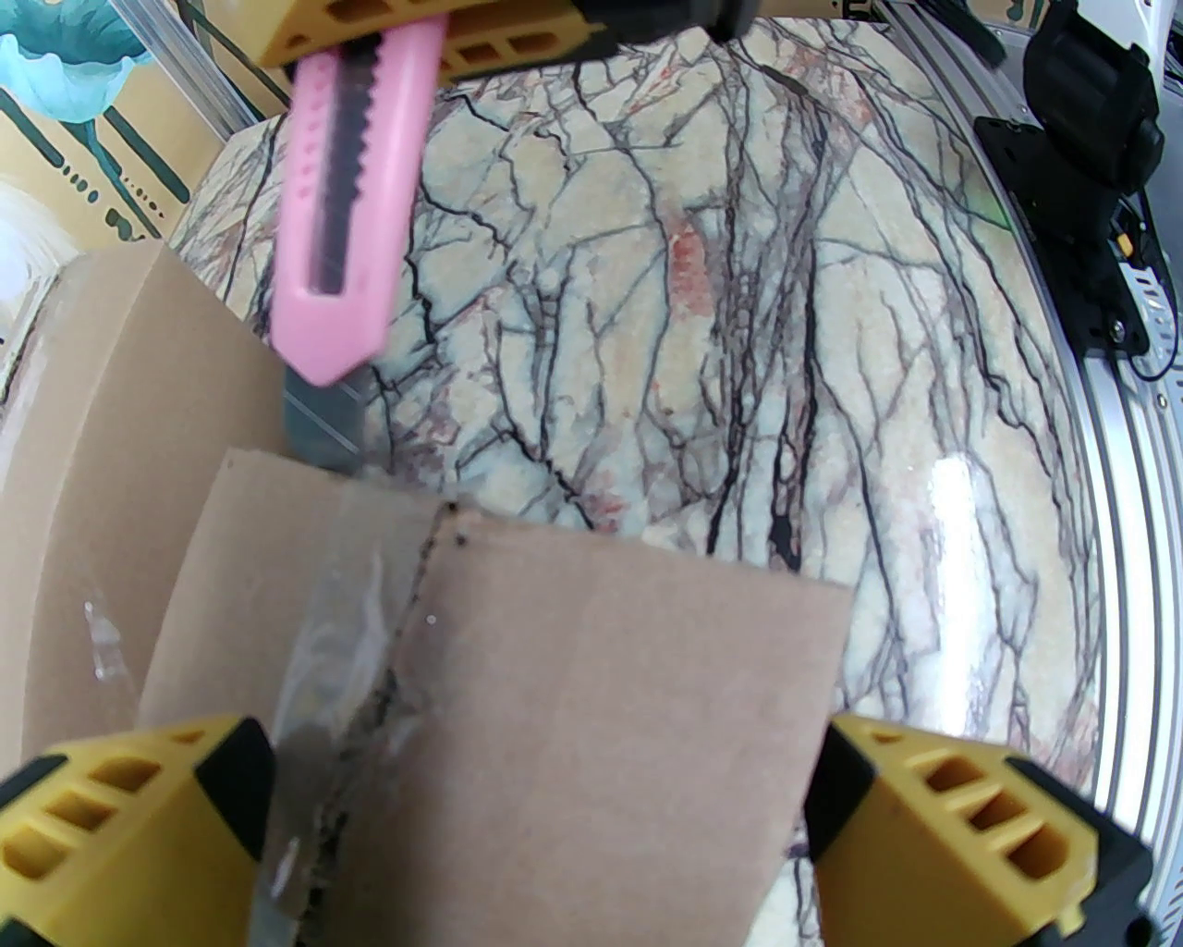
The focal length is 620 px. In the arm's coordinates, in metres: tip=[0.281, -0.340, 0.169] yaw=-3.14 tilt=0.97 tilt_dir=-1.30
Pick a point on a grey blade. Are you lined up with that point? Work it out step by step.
Grey blade: at (317, 432)
Where the gripper would land if lowered straight down: (505, 739)
Offset right in the image ~ -0.154 m
Offset up in the image ~ 0.146 m
Image right, in the arm's axes = (cos(yaw), sin(yaw)) = (cos(-3.14), sin(-3.14)) = (-1.000, -0.002)
Image up, in the arm's axes = (-sin(yaw), cos(yaw)) = (0.002, -1.000)
Move = offset right * image right + offset up * image up = -0.154 * (-1.000, -0.002) + 0.146 * (0.002, -1.000) = (0.154, -0.146) m
Target = tip + move = (0.281, -0.340) + (0.154, -0.146) = (0.435, -0.486) m
Length of the move = sqrt(0.154**2 + (-0.146)**2) = 0.212 m
Lined up (within 0.02 m)? 0.212 >= 0.02, so no
